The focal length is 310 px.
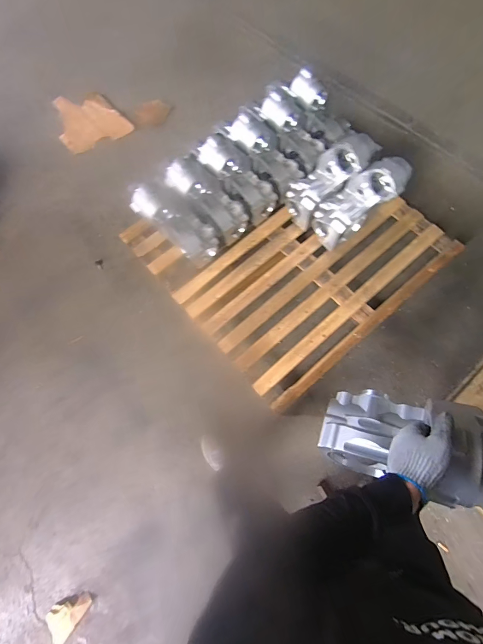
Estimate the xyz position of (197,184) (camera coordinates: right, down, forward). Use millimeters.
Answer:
(-171, -538, 1207)

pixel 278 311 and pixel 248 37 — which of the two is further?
pixel 248 37

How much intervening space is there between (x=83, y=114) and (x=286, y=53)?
1219mm

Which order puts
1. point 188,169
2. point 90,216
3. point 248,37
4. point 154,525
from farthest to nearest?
point 248,37, point 90,216, point 154,525, point 188,169

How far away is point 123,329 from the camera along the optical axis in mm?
1470

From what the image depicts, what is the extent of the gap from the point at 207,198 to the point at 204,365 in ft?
2.318

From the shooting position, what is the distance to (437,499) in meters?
0.464

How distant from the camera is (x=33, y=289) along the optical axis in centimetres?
160.2

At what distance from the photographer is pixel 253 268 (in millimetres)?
1388

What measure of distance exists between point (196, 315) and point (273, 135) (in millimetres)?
850

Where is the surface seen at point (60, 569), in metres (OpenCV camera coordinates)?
(-0.737, 1.005, 1.249)

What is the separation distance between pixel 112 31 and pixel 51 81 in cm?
46.0

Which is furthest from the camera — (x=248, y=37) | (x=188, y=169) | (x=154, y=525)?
(x=248, y=37)

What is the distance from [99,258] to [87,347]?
0.457 m

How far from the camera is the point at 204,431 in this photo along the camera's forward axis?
1.342 m

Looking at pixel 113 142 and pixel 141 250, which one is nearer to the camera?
pixel 141 250

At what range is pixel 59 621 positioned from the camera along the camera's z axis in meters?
1.158

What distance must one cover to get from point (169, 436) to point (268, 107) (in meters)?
1.454

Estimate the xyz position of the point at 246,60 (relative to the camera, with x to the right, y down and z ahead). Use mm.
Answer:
(32, -1564, 1837)

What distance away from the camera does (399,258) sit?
1.388 metres

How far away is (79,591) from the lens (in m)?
1.217

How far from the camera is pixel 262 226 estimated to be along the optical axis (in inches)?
54.87
